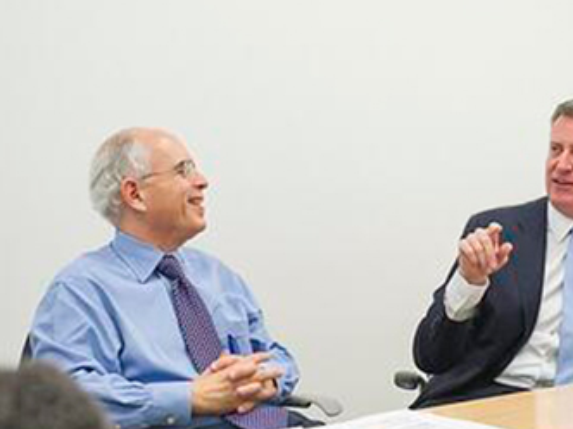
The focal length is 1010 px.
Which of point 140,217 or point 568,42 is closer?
point 140,217

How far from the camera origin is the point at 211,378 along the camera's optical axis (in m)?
2.25

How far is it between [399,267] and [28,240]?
1.42m

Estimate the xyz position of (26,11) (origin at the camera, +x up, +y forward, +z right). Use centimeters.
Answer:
(53, 273, -68)

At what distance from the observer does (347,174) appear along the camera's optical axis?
11.4ft

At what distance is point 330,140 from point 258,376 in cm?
130

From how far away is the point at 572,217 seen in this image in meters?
2.82

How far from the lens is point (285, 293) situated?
3.31 meters

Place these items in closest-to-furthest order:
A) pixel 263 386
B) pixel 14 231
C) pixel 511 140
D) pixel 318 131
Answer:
1. pixel 263 386
2. pixel 14 231
3. pixel 318 131
4. pixel 511 140

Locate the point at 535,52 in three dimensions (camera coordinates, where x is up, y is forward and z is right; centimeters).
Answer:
(66, 409, 102)

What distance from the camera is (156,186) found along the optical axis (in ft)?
8.21

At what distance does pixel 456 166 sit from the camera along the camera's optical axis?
3816mm

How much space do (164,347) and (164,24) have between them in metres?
1.04

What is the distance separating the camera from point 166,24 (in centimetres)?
299

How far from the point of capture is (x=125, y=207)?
2.54 metres

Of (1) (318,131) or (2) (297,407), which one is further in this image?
(1) (318,131)

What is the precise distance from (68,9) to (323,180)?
1021 millimetres

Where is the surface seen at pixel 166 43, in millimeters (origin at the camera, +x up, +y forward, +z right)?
(495, 2993, -346)

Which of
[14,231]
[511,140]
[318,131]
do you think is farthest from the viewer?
[511,140]

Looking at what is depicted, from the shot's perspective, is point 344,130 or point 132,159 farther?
point 344,130

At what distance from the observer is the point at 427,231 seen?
374 cm

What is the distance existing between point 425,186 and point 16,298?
1590 millimetres

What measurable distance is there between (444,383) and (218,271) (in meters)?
0.67
